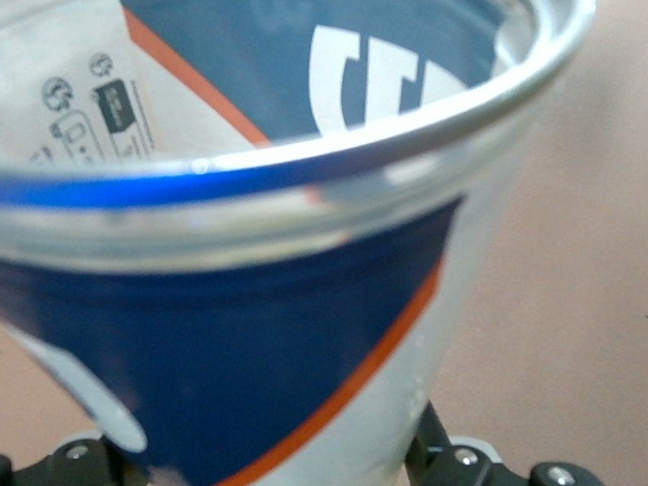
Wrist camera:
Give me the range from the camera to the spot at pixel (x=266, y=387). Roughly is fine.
9cm
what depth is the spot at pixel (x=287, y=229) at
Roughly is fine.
9cm
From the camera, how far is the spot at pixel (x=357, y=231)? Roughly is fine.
10cm
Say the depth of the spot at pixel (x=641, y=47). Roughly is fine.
49cm
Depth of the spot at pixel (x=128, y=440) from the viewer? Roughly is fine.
10cm
